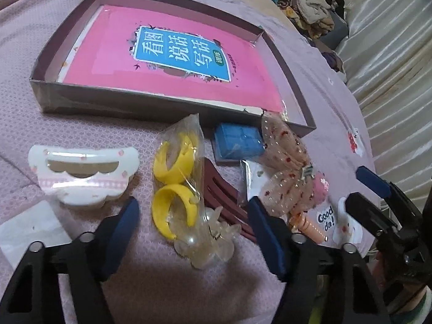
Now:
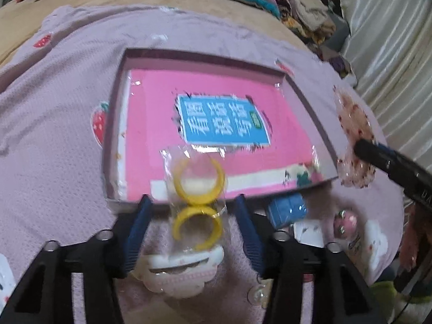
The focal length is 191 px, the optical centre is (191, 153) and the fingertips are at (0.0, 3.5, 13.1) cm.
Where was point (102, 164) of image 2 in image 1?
[40, 53]
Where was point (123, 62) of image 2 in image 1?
out of view
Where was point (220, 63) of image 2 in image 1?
[194, 9]
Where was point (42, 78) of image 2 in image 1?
[22, 7]
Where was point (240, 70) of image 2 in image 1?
[213, 18]
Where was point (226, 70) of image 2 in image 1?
[199, 16]
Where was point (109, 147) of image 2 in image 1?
[55, 48]
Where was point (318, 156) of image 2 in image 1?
[286, 107]
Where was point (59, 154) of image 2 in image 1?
[14, 62]
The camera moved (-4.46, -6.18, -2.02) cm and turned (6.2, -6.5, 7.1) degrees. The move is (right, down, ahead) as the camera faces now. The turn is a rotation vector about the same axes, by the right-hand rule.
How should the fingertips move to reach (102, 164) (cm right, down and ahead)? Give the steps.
Match in image 1: (40, 53)
Lens distortion: too large to triangulate
Depth ≈ 14.1 cm
Right of the camera ≈ -7.2 cm
Down from the camera ≈ 0.9 cm
From the fingertips = (right, down, depth) - fingertips = (-7.2, 0.9, 14.1) - (0.0, 3.5, 13.1) = (-7.2, -2.6, 1.0) cm
If I closed now, would that point be between the fingertips? no
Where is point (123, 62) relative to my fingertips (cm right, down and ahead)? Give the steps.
Match in image 1: out of view, so can't triangulate
Depth ≈ 23.4 cm
Right of the camera ≈ -9.6 cm
Down from the camera ≈ -12.8 cm
From the fingertips = (right, down, depth) - fingertips = (-9.6, -12.8, 23.4) - (0.0, 3.5, 13.1) = (-9.6, -16.3, 10.3) cm
If I closed now, would that point be between the fingertips? no
